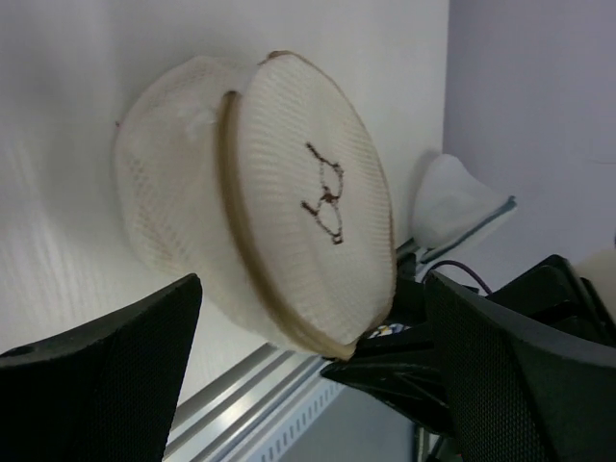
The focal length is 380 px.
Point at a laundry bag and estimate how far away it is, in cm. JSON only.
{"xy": [253, 190], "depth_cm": 15.9}
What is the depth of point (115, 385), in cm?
8.6
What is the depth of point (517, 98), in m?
0.624
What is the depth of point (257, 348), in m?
0.344
